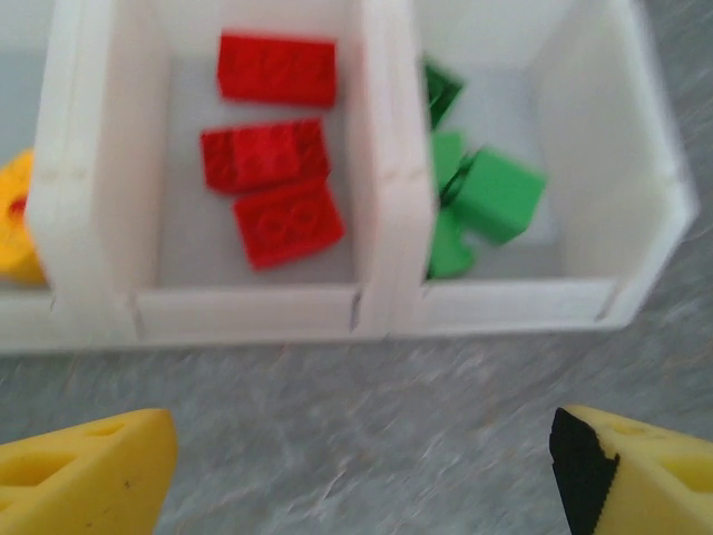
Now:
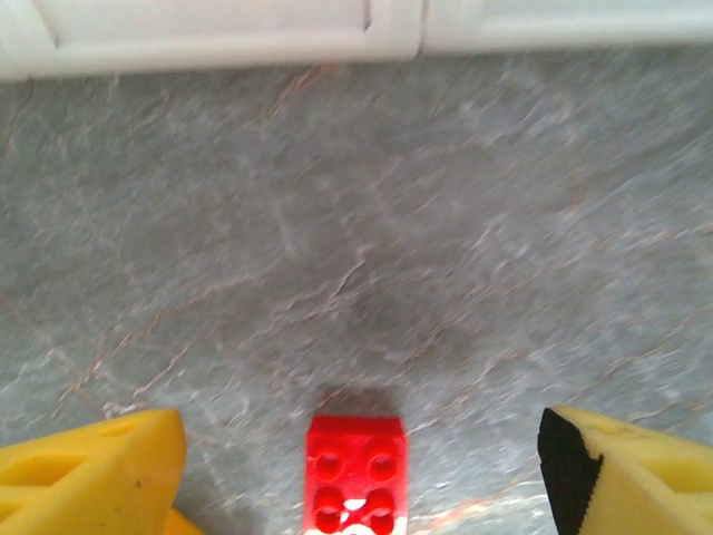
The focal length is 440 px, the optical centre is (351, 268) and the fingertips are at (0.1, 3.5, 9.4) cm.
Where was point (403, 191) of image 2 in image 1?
[373, 416]
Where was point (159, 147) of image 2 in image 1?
[192, 383]
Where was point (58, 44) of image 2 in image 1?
[140, 333]
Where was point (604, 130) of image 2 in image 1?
[505, 370]
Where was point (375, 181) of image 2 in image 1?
[353, 409]
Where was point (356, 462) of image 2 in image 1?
out of view
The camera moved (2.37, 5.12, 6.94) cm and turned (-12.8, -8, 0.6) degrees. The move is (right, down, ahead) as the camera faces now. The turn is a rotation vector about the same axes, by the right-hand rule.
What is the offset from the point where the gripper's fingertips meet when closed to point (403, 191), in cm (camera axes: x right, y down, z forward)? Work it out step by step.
Match in image 1: (373, 416)
Lens distortion: small
Corrected for the turn = (373, 416) rotated by (12.8, 8, -0.6) degrees = (434, 313)
Disparity in y = 313 − 191 = 122 px
Pixels from centre = 313 − 268 = 45 px
Depth = (focal length × move down − pixels from centre × move ahead) ÷ disparity = (440 × 5.12 − 45 × 6.94) ÷ 122 = (2252.8 − 312.3) ÷ 122 = 1940.5 ÷ 122 = 15.9 cm
Right of the camera = (x − centre x) × depth ÷ focal length = (403 − 351) × 15.9 ÷ 440 = 1.9 cm
Down from the camera = (y − centre y) × depth ÷ focal length = (191 − 268) × 15.9 ÷ 440 = -2.8 cm
Offset = (right, down, depth) − fingertips = (1.9, -2.8, 15.9) − (0.1, 3.5, 9.4) = (1.8, -6.3, 6.5) cm
Between the fingers? no
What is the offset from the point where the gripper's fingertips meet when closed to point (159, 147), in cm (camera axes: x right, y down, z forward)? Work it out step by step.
Match in image 1: (192, 383)
Lens distortion: small
Corrected for the turn = (192, 383) rotated by (12.8, 8, -0.6) degrees = (263, 281)
Disparity in y = 281 − 147 = 134 px
Pixels from centre = 281 − 268 = 13 px
Depth = (focal length × move down − pixels from centre × move ahead) ÷ disparity = (440 × 5.12 − 13 × 6.94) ÷ 134 = (2252.8 − 90.22) ÷ 134 = 2162.58 ÷ 134 = 16.1 cm
Right of the camera = (x − centre x) × depth ÷ focal length = (159 − 351) × 16.1 ÷ 440 = -7.0 cm
Down from the camera = (y − centre y) × depth ÷ focal length = (147 − 268) × 16.1 ÷ 440 = -4.4 cm
Offset = (right, down, depth) − fingertips = (-7.0, -4.4, 16.1) − (0.1, 3.5, 9.4) = (-7.1, -7.9, 6.7) cm
Between the fingers? no
